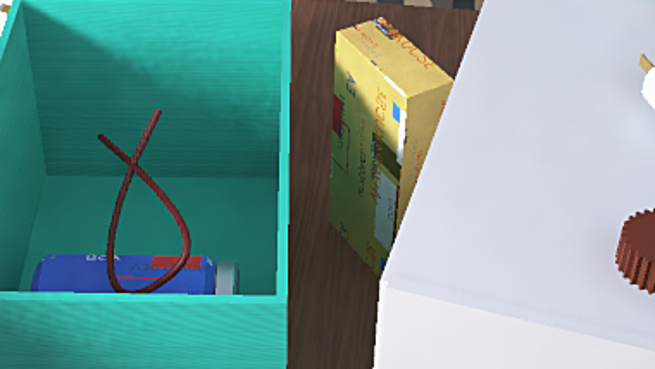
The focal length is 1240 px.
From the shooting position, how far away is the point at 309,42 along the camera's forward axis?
1.141 metres

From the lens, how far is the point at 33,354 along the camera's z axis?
682mm

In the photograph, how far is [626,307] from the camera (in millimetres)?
521

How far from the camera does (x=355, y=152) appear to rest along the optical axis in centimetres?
87.8

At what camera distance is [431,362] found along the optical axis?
21.49 inches

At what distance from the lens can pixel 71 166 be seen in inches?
38.49

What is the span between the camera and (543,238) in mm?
551

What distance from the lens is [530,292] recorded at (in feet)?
1.725

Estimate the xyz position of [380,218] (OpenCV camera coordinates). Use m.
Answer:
(0.037, 0.024, 0.879)

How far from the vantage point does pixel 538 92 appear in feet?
2.074
